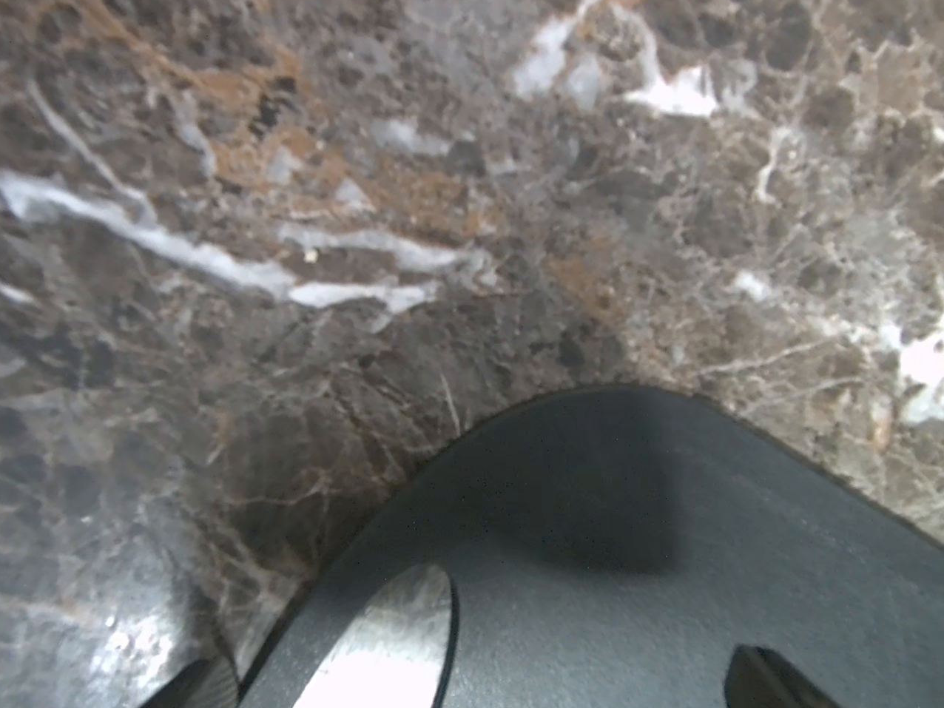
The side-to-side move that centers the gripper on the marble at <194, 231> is 0.049 metres left.
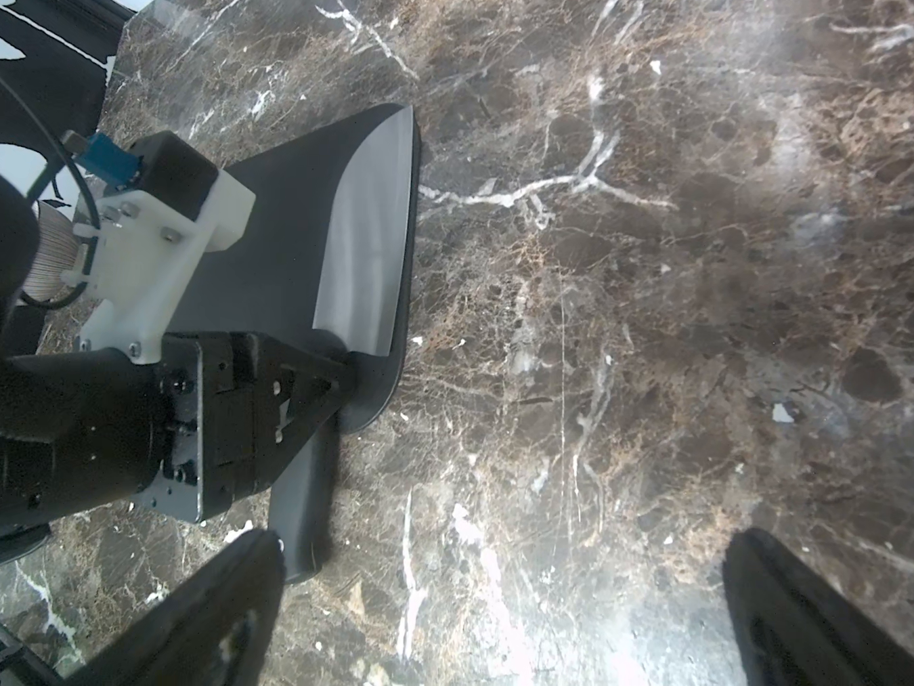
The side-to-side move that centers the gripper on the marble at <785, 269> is 0.109 metres right.
